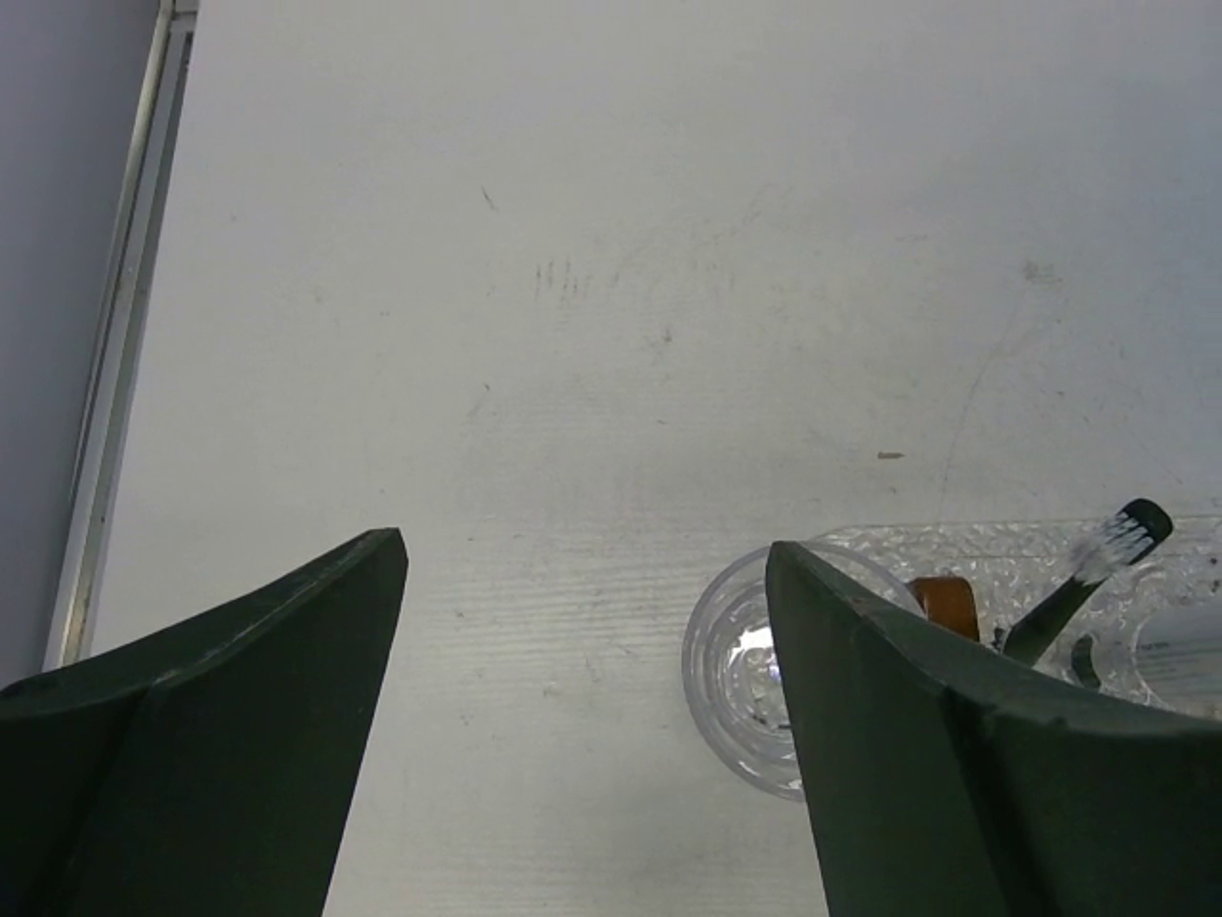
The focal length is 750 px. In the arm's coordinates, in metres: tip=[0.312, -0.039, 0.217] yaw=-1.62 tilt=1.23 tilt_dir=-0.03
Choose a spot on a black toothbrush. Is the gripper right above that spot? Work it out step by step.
Black toothbrush: pixel (1127, 539)
Going straight down, the gripper lands at: (627, 654)
Error right in the image ≈ 0.114 m
Error up in the image ≈ 0.006 m
Image right, in the arm's axes = (cos(yaw), sin(yaw)) = (cos(-1.62), sin(-1.62)) = (-0.049, -0.999)
Image up, in the arm's axes = (-sin(yaw), cos(yaw)) = (0.999, -0.049)
Move = error right × image right + error up × image up = 0.114 × (-0.049, -0.999) + 0.006 × (0.999, -0.049) = (0.000, -0.114) m
Target = tip + move = (0.312, -0.039) + (0.000, -0.114) = (0.312, -0.153) m
Length of the move = √(0.000² + (-0.114)²) = 0.114 m
Lined up (within 0.02 m)? 0.114 ≥ 0.02, so no
